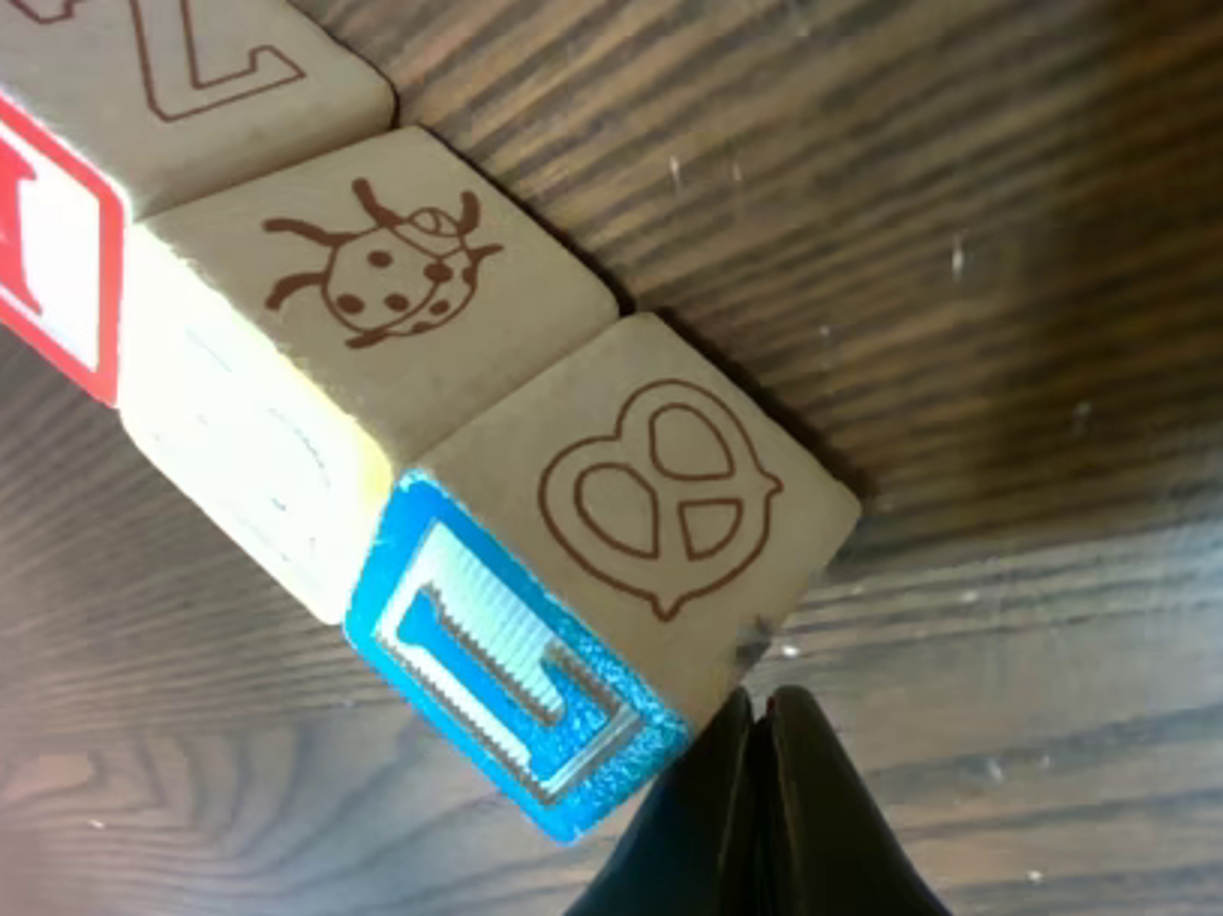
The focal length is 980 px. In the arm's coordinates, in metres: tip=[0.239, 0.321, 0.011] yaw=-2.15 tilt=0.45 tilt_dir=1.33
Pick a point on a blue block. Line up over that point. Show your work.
Blue block: pixel (464, 629)
Going straight down, the gripper lands at: (827, 598)
Gap right in the picture ~ -0.021 m
Gap up in the picture ~ 0.017 m, after correcting for the viewing angle (in raw pixels, the point is below the landing spot)
Picture right, in the arm's axes = (cos(yaw), sin(yaw)) = (cos(-2.15), sin(-2.15)) = (-0.547, -0.837)
Picture up, in the arm's axes = (-sin(yaw), cos(yaw)) = (0.837, -0.547)
Move = gap right * picture right + gap up * picture up = -0.021 * (-0.547, -0.837) + 0.017 * (0.837, -0.547) = (0.026, 0.008) m
New position = tip + move = (0.239, 0.321) + (0.026, 0.008) = (0.265, 0.329) m
Distance to move = sqrt(0.026**2 + 0.008**2) = 0.027 m
Already lined up (within 0.02 m)? 0.027 >= 0.02, so no
